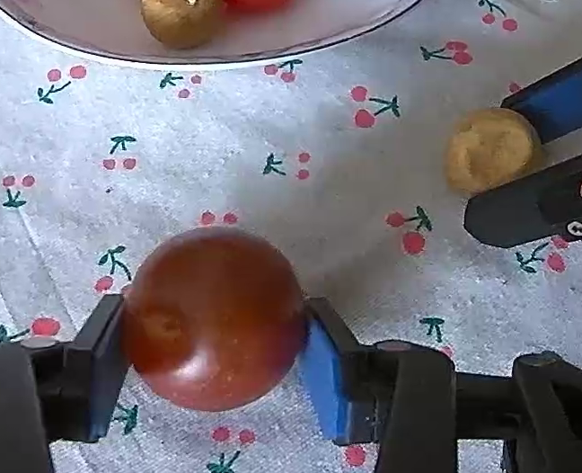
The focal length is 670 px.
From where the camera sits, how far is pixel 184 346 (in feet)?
0.444

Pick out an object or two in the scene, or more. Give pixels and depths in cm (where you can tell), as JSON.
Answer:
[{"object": "dark red tomato", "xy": [213, 317], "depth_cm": 13.6}, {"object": "flowered plate", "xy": [65, 19]}]

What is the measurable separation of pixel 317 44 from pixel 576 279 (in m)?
0.100

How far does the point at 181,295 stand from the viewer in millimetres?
139

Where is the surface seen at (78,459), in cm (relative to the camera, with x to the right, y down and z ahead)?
(-5.1, 5.7, 15.4)

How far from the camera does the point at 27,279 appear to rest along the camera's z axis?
0.177 meters

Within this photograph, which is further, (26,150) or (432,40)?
(432,40)

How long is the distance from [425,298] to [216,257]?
0.216 ft

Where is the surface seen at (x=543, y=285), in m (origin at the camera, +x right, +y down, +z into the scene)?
(0.073, 0.015, 0.182)

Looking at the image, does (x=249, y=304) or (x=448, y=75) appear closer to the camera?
(x=249, y=304)

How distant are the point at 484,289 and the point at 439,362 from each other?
0.275 feet

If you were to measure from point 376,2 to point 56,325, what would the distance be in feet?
0.467

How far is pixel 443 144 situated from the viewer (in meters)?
0.202

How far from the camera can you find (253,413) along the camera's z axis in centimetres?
16.4

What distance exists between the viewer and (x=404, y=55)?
0.713 ft

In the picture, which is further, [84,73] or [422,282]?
[84,73]

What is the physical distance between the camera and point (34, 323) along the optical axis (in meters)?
0.171

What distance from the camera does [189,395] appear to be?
13.8 centimetres
